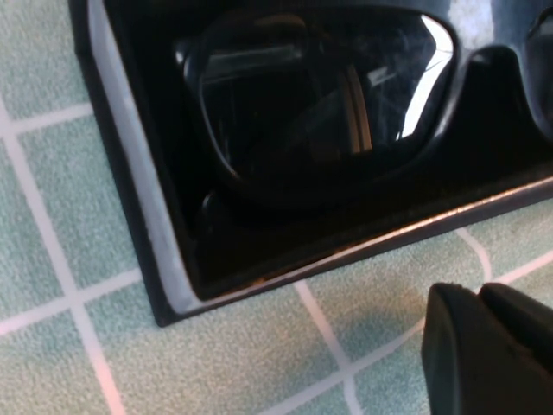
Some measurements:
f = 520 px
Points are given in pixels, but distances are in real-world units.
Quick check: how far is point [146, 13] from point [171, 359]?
Roughly 0.070 metres.
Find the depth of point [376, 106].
0.104 metres from the camera.
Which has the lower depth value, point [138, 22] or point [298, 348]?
Point [138, 22] is the nearer one.
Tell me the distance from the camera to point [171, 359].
Roughly 0.114 metres.
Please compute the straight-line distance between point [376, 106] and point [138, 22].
roughly 0.047 metres
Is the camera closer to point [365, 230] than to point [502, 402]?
No
